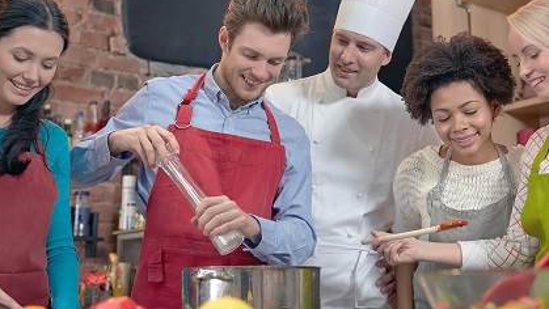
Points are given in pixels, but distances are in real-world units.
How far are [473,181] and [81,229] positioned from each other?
218 cm

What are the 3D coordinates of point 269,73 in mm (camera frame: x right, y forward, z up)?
(-13, 1921, 199)

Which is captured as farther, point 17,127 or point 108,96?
point 108,96

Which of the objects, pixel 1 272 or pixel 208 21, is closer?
pixel 1 272

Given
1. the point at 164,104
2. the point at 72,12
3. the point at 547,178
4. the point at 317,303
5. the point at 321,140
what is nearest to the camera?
the point at 317,303

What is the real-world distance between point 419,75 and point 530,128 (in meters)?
1.17

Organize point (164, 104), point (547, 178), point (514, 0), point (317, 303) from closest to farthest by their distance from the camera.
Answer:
point (317, 303)
point (547, 178)
point (164, 104)
point (514, 0)

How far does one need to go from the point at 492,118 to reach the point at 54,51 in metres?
1.08

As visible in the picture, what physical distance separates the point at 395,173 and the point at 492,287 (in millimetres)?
1604

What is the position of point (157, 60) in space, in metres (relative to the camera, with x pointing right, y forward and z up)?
(-0.57, 3.86, 0.46)

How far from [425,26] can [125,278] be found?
231cm

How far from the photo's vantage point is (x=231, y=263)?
5.94 feet

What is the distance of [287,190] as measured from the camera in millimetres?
1942

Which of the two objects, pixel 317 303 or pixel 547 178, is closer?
pixel 317 303

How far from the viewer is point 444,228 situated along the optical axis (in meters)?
1.67

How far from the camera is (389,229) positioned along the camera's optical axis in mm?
2307

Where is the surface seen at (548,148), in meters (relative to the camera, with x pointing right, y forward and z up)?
(0.62, 1.73, 0.01)

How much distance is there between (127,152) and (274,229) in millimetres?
383

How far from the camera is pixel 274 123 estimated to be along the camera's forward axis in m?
2.00

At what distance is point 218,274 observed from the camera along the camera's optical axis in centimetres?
120

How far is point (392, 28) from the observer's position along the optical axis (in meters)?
2.36

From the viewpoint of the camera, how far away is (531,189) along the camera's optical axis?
1.70 m

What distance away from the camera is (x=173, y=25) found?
383 centimetres
